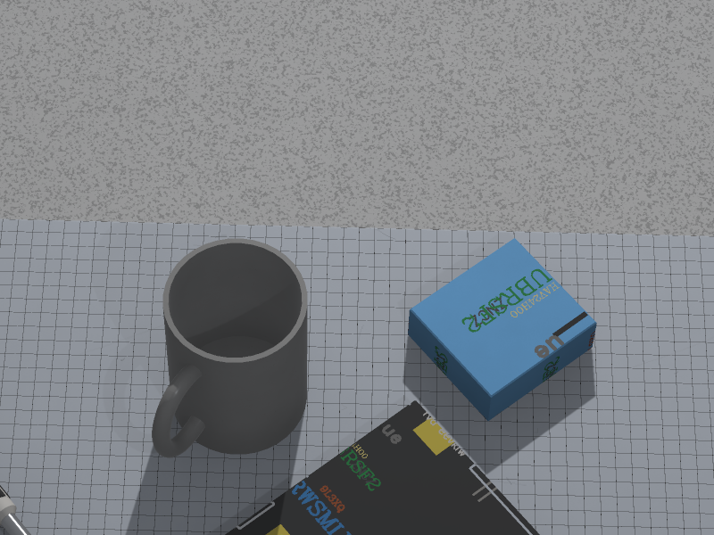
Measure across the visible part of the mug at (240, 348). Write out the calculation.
Physical span ≈ 7.5 cm
Edge pixels: (167, 347), (306, 349)
Span in pixels = √((306 - 167)² + (349 - 347)²) = 139 px
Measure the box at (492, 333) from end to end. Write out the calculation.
Physical span ≈ 8.4 cm
Edge pixels: (441, 370), (560, 286)
Span in pixels = √((560 - 441)² + (370 - 286)²) = 146 px
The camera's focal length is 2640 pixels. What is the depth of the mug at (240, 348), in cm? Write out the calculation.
Depth = focal length · physical span / span in pixels = 2640 · 7.5 / 139 = 142.4 cm
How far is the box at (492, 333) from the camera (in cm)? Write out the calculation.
Depth = focal length · physical span / span in pixels = 2640 · 8.4 / 146 = 151.9 cm
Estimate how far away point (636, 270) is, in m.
1.550
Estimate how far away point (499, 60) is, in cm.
269.2
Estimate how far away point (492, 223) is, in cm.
259.0
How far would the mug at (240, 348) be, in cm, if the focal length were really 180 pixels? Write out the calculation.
Depth = focal length · physical span / span in pixels = 180 · 7.5 / 139 = 9.7 cm
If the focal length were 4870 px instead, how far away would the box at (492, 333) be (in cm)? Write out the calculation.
Depth = focal length · physical span / span in pixels = 4870 · 8.4 / 146 = 280.2 cm
